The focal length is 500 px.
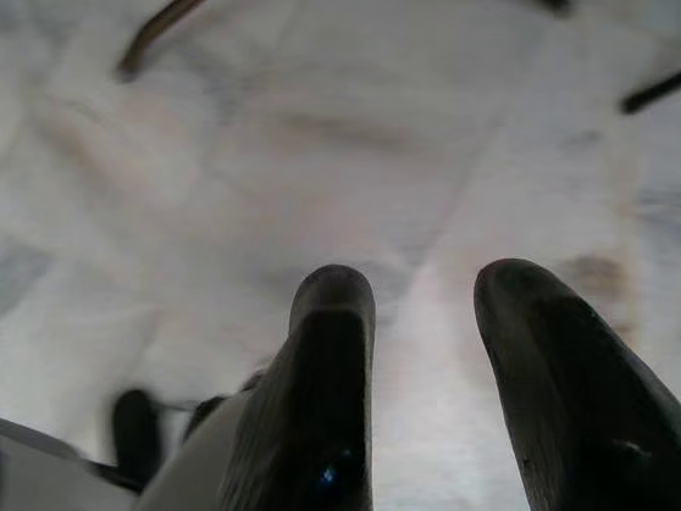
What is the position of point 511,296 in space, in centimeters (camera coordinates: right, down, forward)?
(2.9, 0.7, 8.3)

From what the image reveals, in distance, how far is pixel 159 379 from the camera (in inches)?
24.65

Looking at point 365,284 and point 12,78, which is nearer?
point 365,284

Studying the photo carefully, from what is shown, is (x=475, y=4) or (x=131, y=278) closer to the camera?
(x=131, y=278)

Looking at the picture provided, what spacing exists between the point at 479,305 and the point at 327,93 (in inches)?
26.73

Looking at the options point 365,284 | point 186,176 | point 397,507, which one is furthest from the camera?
point 186,176

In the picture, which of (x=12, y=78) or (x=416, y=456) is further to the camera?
(x=12, y=78)

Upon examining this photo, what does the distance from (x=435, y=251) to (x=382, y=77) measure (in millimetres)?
285

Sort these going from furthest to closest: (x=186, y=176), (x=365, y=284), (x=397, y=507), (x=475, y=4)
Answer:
(x=475, y=4), (x=186, y=176), (x=397, y=507), (x=365, y=284)

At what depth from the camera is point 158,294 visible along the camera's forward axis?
640mm

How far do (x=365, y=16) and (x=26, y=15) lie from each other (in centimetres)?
52.2

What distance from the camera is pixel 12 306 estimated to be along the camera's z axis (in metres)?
0.652

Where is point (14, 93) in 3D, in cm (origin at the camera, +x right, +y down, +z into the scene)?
(-48.2, -24.0, 75.9)

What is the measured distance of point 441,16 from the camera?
0.758 meters

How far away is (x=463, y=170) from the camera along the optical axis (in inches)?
26.11

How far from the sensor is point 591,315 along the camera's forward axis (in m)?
0.071

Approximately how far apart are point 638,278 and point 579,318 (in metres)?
0.635

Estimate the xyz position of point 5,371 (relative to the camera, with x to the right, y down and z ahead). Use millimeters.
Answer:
(-418, 145, 640)

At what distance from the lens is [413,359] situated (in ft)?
2.014

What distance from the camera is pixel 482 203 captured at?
644 millimetres

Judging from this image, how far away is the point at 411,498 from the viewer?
23.14 inches

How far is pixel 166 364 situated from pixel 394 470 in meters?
0.308

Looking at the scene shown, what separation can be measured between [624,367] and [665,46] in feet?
2.946
